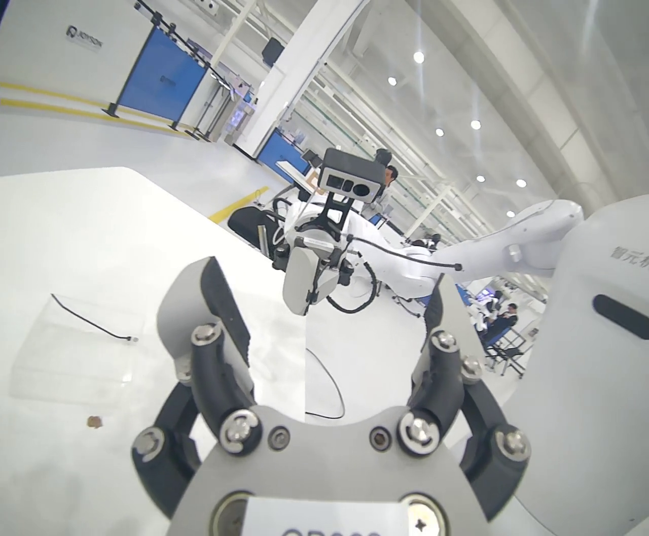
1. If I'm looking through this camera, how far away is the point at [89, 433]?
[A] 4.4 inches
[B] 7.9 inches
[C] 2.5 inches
B
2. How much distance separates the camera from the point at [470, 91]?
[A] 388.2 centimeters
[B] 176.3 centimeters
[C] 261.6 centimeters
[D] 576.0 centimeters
A
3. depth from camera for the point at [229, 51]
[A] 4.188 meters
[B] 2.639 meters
A
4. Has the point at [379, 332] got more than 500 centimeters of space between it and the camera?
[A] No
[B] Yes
A
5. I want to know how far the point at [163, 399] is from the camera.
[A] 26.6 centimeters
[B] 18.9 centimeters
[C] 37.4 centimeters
A
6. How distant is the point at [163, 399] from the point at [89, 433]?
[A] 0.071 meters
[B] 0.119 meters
A
